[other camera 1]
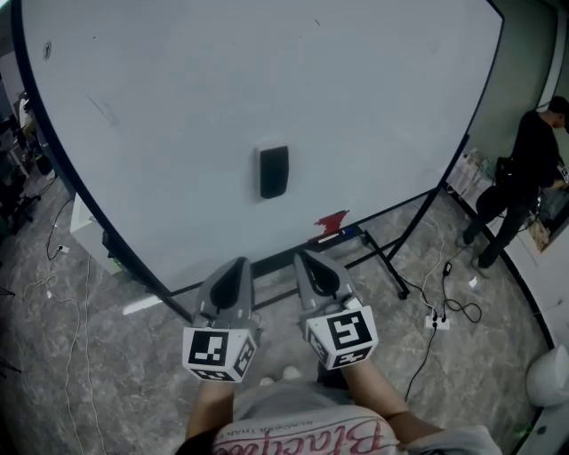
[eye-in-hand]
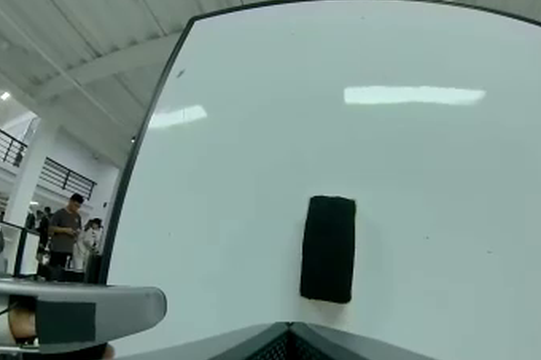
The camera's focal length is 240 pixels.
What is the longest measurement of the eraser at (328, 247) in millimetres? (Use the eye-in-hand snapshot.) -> 106 mm.
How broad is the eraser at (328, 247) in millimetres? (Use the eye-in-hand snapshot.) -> 51 mm.
